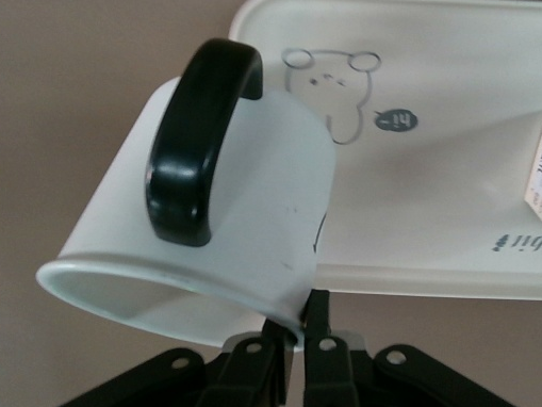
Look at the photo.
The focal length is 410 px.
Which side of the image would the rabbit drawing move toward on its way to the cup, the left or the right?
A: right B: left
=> B
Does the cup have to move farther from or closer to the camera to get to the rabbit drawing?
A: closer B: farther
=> B
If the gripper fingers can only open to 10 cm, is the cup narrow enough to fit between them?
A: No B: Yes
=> B
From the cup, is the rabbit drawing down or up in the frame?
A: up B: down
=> A
